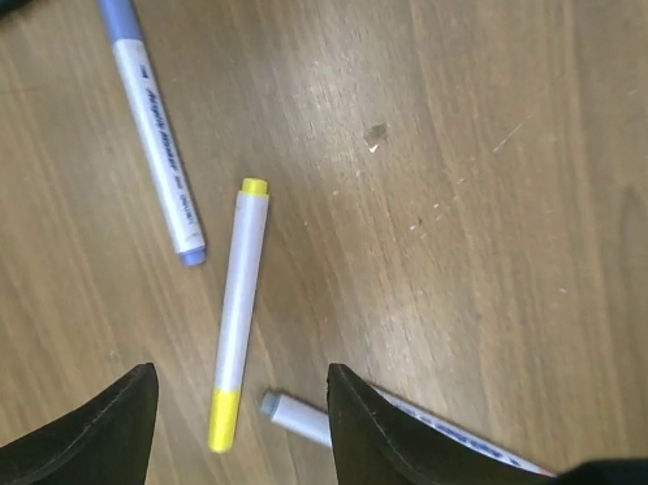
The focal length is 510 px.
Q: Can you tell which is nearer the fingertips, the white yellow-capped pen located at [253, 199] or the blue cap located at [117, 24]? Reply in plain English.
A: the white yellow-capped pen
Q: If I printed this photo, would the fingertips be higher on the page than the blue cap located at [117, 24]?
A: no
